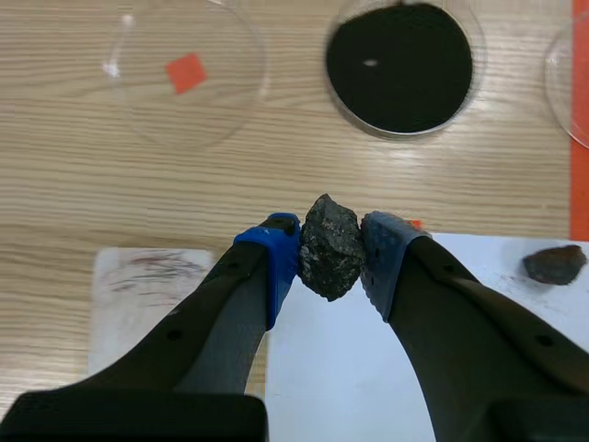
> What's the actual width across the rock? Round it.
1 inch.
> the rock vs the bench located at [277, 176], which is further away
The bench.
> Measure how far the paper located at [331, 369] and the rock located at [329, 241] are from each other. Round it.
4 inches.
